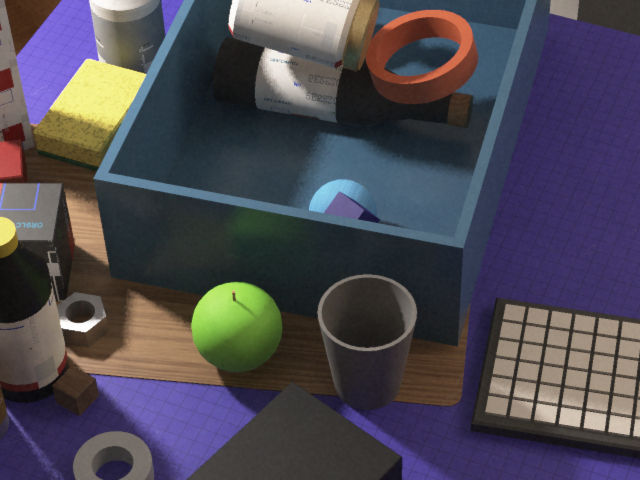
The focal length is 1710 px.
What's the distance from my viewpoint to the cube @ (75, 390), in metres? A rough figure will do.
1.3

If I'm looking through this camera, how far away is the bottle @ (319, 90), in metres? A rough figure will do.
1.5

What depth would a depth sensor at the camera report for the nut @ (85, 329), in metres? A rough figure will do.
1.4

